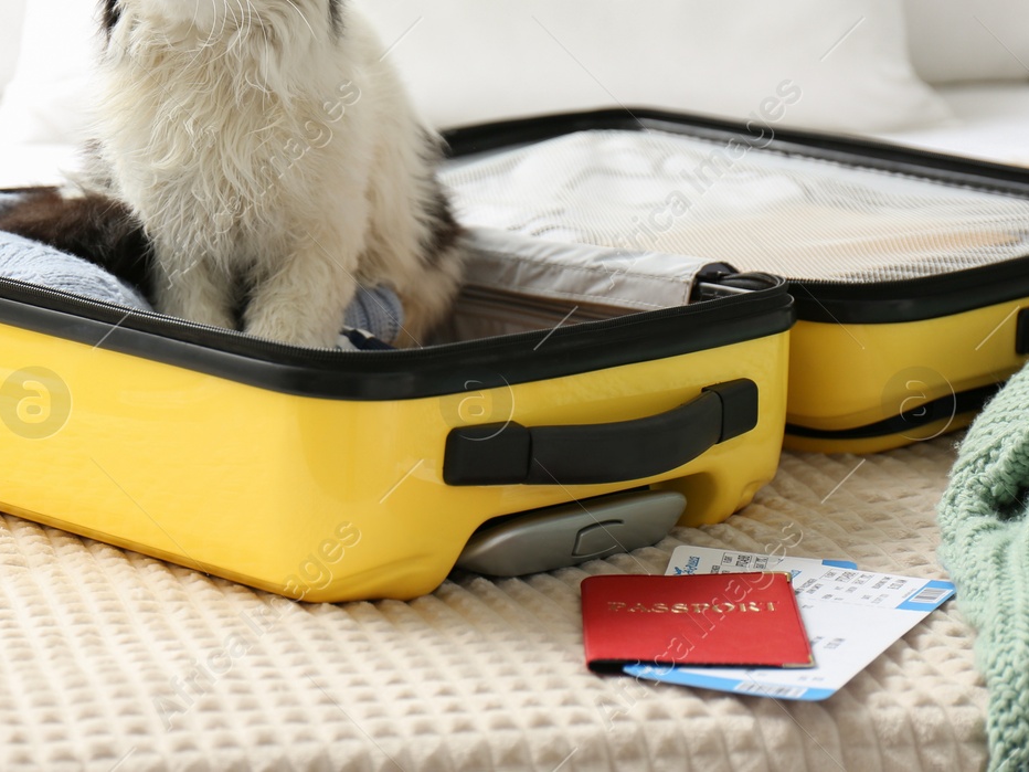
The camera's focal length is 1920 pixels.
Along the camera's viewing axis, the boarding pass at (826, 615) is 86.2 centimetres out.
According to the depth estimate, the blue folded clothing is 100.2 centimetres from the camera.
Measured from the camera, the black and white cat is 100.8 centimetres away.
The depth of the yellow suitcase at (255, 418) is 85.8 centimetres.
